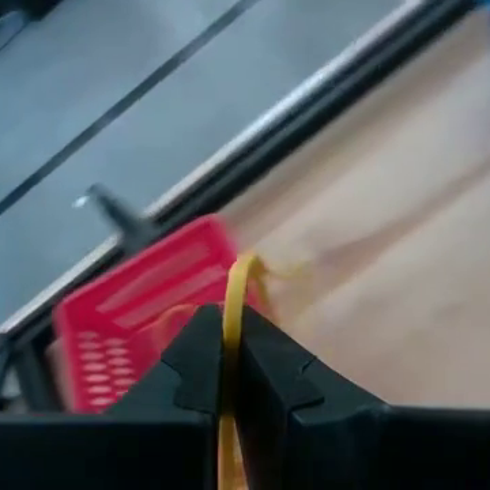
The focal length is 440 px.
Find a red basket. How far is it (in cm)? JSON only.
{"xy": [123, 315], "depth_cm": 28.3}
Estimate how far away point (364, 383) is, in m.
0.230
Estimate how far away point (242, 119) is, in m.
1.501
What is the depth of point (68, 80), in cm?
203.7
